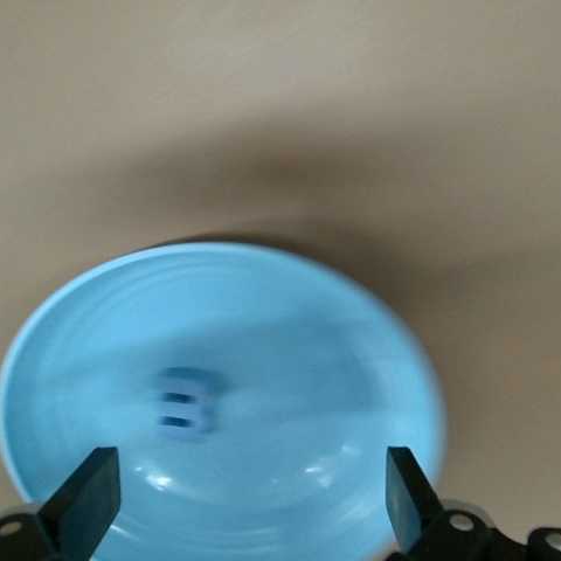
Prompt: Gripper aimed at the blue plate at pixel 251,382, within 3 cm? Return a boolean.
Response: True

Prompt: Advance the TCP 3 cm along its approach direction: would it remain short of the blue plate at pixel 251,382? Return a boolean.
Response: True

